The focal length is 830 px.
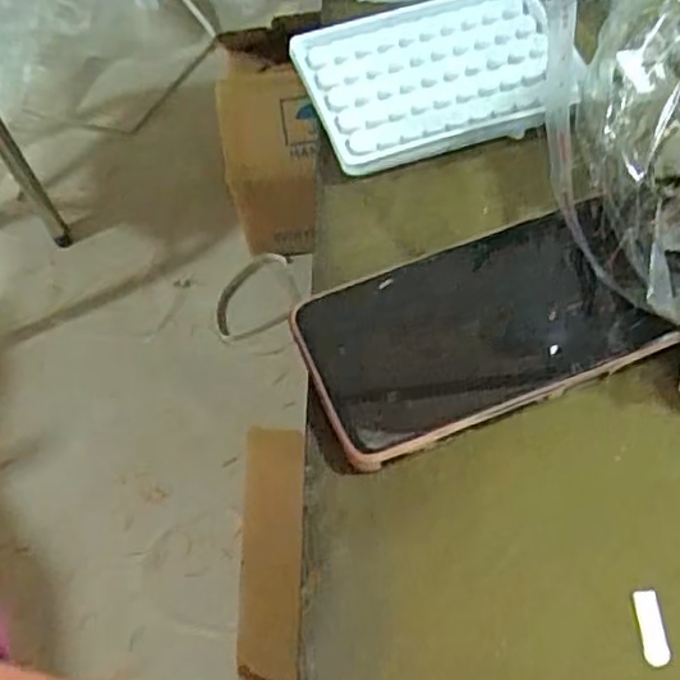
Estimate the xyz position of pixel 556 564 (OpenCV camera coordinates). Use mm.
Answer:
(76, 79, 291)

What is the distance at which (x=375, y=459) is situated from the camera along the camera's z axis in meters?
0.302

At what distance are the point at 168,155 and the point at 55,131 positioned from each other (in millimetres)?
247

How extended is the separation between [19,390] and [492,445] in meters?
1.025

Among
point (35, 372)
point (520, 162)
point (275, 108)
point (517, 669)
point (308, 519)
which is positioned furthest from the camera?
point (35, 372)

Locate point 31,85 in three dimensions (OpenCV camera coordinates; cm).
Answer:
(-54.9, -45.3, 148.4)

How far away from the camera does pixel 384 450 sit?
0.301m

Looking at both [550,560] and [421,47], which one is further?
[421,47]

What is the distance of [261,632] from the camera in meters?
0.775

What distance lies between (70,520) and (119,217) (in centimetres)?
48.8

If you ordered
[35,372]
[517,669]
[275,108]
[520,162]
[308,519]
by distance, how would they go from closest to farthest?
[517,669], [308,519], [520,162], [275,108], [35,372]

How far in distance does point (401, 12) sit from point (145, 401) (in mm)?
831

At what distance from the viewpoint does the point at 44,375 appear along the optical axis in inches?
46.86

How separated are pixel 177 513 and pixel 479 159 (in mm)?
810

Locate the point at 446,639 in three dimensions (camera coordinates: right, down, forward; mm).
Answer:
(36, 101, 278)

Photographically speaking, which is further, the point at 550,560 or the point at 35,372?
the point at 35,372

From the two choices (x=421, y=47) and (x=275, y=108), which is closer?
(x=421, y=47)

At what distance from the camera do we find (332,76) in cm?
41.1

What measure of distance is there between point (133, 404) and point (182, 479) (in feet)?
0.443

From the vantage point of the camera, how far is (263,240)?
123.1 centimetres

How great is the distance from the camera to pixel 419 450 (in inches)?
12.28

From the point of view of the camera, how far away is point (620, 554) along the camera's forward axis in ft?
0.959

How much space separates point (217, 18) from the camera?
69.39 inches
